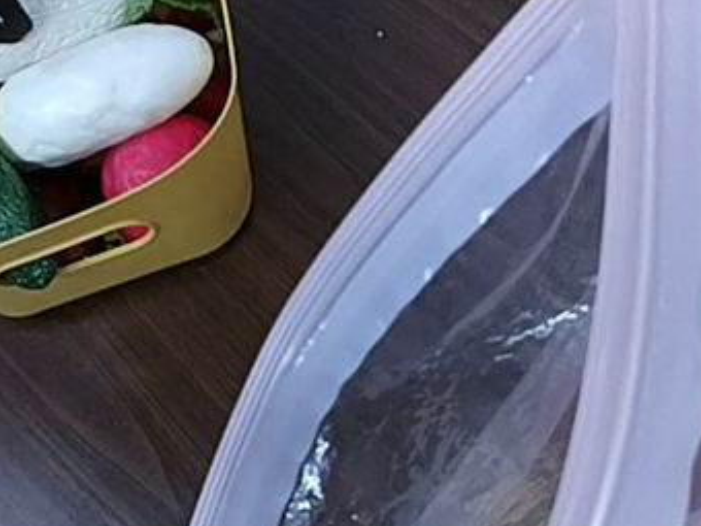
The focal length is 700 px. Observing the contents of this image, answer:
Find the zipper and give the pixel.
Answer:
[640, 306]

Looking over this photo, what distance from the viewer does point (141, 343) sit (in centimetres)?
38.1

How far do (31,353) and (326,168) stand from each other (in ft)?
0.681

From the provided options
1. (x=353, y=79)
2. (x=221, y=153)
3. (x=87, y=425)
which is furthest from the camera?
(x=353, y=79)

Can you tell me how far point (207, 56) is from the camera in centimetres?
32.9

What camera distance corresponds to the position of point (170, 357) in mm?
377

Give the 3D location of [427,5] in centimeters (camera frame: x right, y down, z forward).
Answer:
(5.2, -18.0, 46.5)

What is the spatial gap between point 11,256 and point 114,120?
0.265ft

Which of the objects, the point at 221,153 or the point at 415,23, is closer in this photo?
the point at 221,153

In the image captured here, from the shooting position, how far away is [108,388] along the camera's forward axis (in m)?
0.372

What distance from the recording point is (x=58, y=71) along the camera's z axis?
0.318 m

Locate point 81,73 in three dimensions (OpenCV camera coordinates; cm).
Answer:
(-13.0, -9.3, 31.4)

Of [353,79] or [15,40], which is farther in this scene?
[353,79]

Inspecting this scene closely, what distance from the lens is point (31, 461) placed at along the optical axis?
1.174 feet

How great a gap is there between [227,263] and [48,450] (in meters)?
0.149

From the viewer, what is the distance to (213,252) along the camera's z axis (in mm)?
400

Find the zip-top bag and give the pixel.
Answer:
[598,450]

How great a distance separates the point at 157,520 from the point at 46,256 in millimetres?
148

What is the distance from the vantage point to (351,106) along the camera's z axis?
0.434 m
